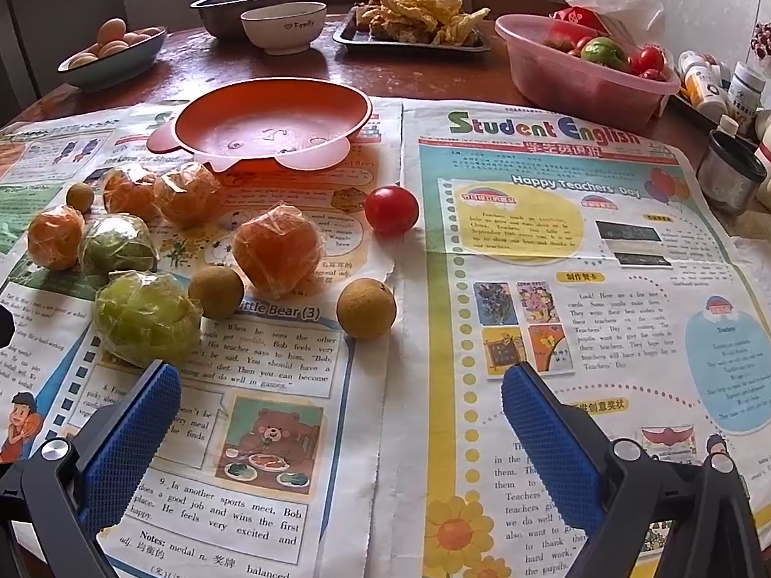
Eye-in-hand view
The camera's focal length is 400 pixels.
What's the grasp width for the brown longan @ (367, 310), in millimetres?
about 25 mm
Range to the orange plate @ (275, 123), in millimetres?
about 311 mm
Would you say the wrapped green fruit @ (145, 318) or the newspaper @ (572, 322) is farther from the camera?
the newspaper
